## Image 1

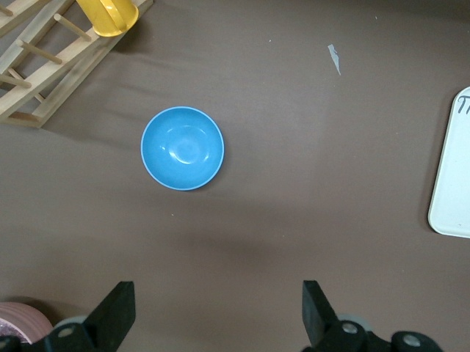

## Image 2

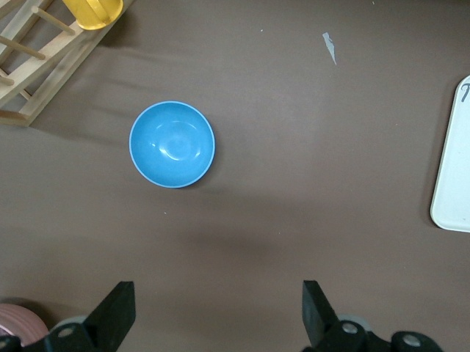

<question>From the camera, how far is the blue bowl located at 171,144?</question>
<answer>48.4 cm</answer>
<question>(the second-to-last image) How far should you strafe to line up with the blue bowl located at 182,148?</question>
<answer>8.7 cm left</answer>
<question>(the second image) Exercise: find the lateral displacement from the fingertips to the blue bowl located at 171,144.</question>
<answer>10.1 cm left</answer>
